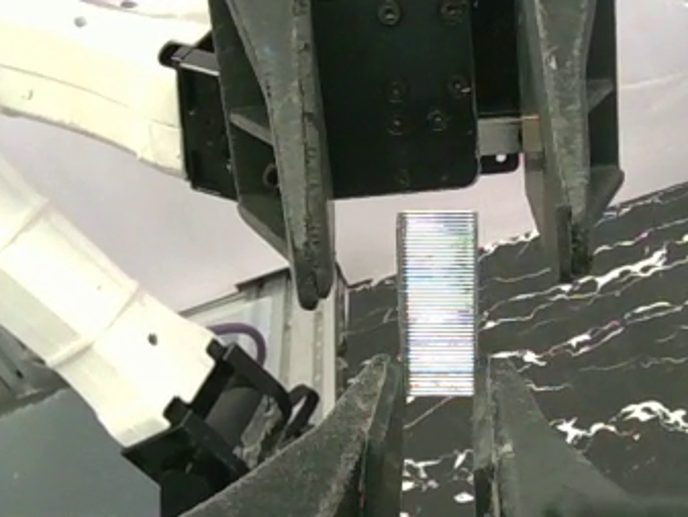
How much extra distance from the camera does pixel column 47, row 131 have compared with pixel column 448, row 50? Pixel column 47, row 131 is 56 cm farther back.
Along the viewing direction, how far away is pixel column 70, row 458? Its depth is about 77 cm.
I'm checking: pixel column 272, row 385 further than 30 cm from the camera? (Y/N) Y
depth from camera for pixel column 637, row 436 55 cm, roughly.
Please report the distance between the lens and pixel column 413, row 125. 22 cm.
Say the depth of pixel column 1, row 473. It's about 79 cm away.
